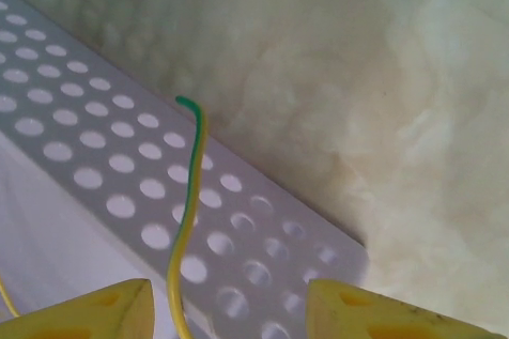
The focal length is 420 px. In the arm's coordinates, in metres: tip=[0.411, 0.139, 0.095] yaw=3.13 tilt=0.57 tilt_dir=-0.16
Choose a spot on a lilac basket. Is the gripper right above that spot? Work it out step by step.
Lilac basket: pixel (99, 158)
Going straight down, the gripper lands at: (349, 165)
Gap right in the picture ≈ -0.066 m
Gap up in the picture ≈ 0.010 m
Picture right, in the arm's axes = (cos(yaw), sin(yaw)) = (cos(3.13), sin(3.13)) = (-1.000, 0.012)
Picture up, in the arm's axes = (-sin(yaw), cos(yaw)) = (-0.012, -1.000)
Move = gap right × picture right + gap up × picture up = -0.066 × (-1.000, 0.012) + 0.010 × (-0.012, -1.000) = (0.066, -0.011) m
New position = tip + move = (0.411, 0.139) + (0.066, -0.011) = (0.477, 0.128) m
Length of the move = √(0.066² + (-0.011)²) = 0.067 m
Lined up (within 0.02 m)? 0.067 ≥ 0.02, so no
